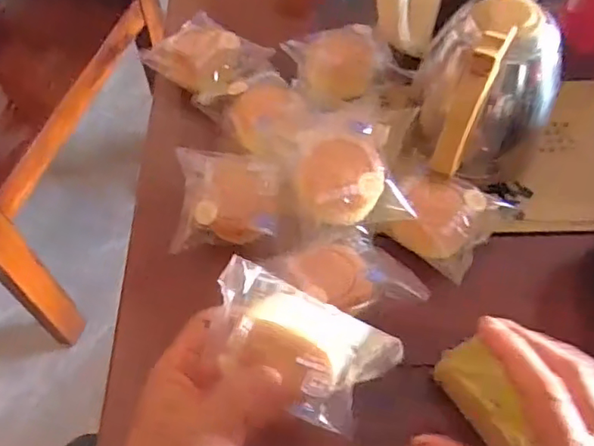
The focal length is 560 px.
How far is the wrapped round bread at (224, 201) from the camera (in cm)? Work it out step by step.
Opposite edges: (182, 200), (278, 200)
True span ≈ 8.6 cm
Span in pixels = 278 - 182 = 96 px
Depth = focal length * true span / span in pixels = 560 * 8.6 / 96 = 50.2 cm
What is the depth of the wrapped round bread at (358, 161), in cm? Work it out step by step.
Opposite edges: (296, 210), (414, 211)
True span ≈ 10.0 cm
Span in pixels = sqrt((414 - 296)^2 + (211 - 210)^2) = 118 px
Depth = focal length * true span / span in pixels = 560 * 10.0 / 118 = 47.5 cm
